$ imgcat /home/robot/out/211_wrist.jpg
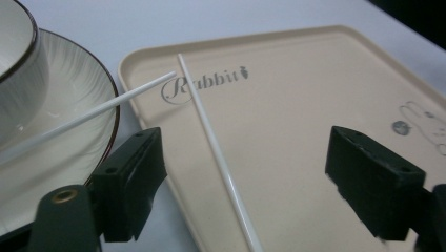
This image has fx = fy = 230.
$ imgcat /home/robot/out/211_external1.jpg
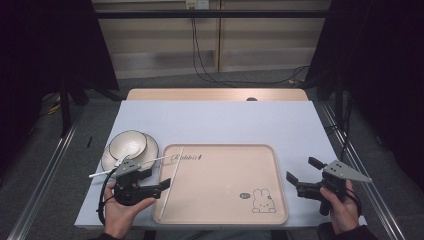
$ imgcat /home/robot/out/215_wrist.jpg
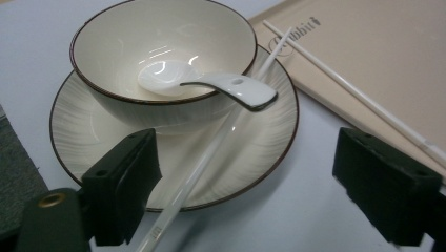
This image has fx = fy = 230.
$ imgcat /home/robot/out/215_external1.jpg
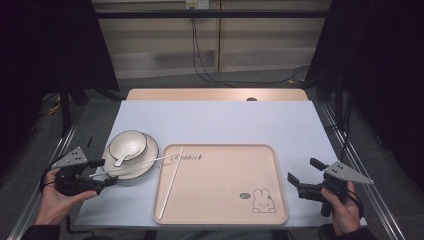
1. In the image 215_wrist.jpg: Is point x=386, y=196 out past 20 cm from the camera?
Nope.
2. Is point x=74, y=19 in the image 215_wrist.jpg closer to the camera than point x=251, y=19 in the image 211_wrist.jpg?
Yep.
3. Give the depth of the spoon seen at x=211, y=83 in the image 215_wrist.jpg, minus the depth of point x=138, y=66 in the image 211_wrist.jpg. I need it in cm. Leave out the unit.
-9.4
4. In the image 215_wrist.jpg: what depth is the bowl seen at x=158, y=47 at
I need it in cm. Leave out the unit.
18.6
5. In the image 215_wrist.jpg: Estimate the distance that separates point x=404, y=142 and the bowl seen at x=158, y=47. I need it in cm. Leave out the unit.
22.6
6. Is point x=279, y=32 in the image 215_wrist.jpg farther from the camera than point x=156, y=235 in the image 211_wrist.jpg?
Yep.
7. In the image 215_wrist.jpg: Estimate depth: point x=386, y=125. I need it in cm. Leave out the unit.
20.7
